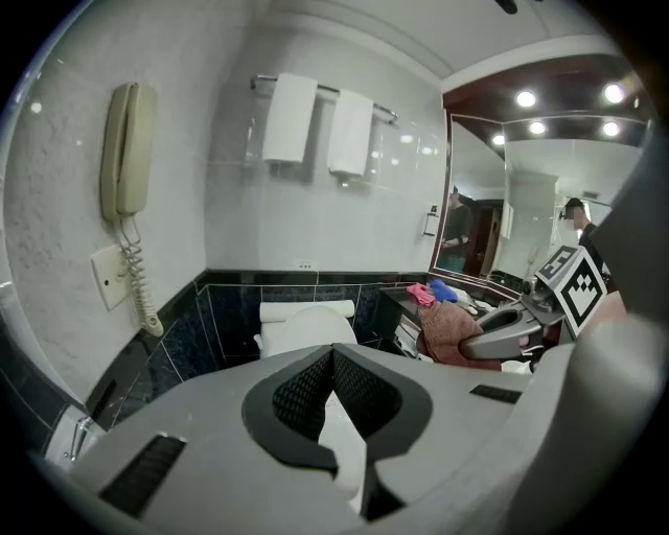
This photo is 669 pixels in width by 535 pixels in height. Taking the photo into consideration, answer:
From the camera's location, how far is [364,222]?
675mm

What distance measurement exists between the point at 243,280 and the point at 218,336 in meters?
0.331

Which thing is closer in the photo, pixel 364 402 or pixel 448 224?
pixel 364 402

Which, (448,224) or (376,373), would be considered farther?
(448,224)

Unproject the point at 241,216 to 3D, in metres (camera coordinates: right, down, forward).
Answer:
(-0.328, -0.178, 0.518)

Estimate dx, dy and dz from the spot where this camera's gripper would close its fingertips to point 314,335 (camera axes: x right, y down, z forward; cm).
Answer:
(-7.1, 19.5, 41.6)

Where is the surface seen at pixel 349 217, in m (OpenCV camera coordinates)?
(0.074, -0.202, 0.648)

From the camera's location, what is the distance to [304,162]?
52.7 centimetres

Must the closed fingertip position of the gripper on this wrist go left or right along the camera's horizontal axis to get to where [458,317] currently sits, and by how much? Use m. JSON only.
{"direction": "right", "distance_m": 0.145}

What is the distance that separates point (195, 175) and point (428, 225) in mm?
1011

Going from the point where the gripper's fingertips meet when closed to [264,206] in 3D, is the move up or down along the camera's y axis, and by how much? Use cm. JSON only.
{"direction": "up", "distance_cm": 27.0}

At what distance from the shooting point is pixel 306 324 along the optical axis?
51.0 centimetres

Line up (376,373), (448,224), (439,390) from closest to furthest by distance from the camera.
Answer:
(439,390) → (376,373) → (448,224)

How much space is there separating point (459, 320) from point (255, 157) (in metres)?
0.697

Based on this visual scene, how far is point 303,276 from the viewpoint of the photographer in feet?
2.163

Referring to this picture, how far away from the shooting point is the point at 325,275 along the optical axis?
689mm

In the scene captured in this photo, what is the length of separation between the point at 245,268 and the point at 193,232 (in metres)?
0.228

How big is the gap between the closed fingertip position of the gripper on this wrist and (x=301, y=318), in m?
0.422

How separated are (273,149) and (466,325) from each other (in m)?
0.607

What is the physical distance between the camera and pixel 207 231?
0.491 meters

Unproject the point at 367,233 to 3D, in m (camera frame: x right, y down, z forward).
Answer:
(0.159, -0.145, 0.696)

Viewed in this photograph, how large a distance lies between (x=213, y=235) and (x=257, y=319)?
39.8 cm

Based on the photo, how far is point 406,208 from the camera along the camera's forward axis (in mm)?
722

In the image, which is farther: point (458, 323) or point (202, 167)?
point (202, 167)

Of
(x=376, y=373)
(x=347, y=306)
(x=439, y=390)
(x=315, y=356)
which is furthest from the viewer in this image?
(x=347, y=306)

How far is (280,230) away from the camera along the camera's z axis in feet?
1.896

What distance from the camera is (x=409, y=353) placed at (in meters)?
0.599
